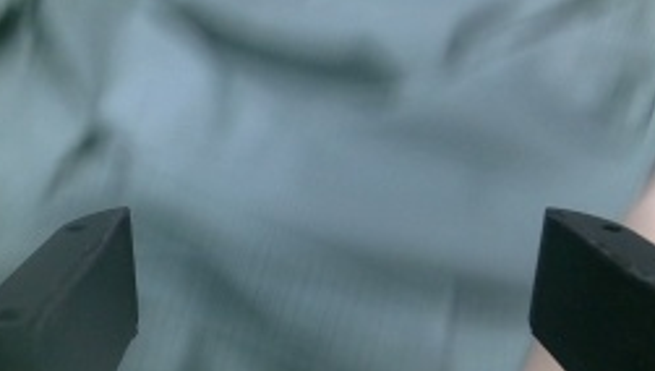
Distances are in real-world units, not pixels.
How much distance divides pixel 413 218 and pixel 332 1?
0.117 meters

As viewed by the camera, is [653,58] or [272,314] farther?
[653,58]

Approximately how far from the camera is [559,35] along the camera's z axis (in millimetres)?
244

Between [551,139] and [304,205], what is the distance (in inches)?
3.81

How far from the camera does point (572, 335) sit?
0.302 ft

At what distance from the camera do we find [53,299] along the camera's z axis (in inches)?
2.64

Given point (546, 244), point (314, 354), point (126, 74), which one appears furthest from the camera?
point (126, 74)

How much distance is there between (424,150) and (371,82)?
0.122 ft

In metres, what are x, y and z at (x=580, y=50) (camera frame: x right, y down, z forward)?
(0.102, -0.054, 0.239)

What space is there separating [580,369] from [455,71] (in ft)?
0.513

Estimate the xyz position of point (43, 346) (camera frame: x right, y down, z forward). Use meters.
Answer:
(-0.033, 0.019, 0.063)

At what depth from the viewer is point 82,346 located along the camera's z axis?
7.6 centimetres

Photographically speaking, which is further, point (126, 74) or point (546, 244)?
point (126, 74)

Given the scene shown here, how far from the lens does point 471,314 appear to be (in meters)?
0.164

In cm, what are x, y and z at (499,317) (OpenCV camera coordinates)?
(4.9, 3.8, 16.5)

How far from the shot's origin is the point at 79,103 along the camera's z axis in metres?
0.205

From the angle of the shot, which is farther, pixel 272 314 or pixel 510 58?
pixel 510 58

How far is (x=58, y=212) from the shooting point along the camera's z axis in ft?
0.581

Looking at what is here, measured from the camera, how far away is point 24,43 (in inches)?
8.78

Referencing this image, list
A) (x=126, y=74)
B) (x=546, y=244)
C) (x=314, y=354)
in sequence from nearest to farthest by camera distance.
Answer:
(x=546, y=244) < (x=314, y=354) < (x=126, y=74)

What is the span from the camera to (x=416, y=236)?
0.175 meters

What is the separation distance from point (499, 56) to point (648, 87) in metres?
0.056

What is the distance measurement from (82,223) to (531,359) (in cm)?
13.1
